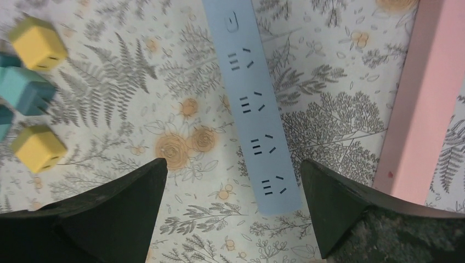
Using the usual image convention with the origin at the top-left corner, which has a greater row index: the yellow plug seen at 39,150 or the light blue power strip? the yellow plug
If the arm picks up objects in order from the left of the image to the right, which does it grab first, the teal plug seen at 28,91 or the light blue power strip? the teal plug
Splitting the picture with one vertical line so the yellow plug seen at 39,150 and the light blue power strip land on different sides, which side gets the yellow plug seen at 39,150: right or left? left
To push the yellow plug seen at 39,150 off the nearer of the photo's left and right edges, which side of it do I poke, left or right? right
